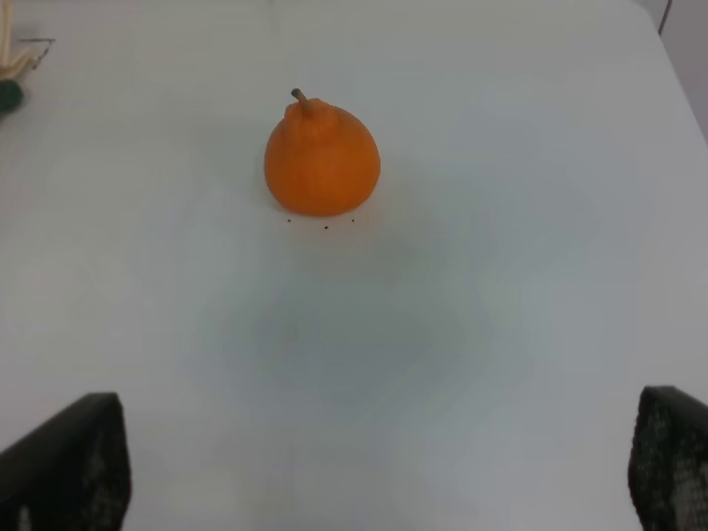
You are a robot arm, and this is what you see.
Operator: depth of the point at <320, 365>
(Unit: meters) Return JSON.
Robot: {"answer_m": 0.421}
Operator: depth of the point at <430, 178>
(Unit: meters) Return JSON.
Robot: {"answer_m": 0.522}
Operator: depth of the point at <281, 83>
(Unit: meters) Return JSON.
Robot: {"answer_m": 0.605}
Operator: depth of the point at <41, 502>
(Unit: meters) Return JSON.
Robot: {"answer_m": 0.088}
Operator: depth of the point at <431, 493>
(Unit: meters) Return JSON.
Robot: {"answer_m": 0.368}
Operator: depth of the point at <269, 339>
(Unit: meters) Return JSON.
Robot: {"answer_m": 0.434}
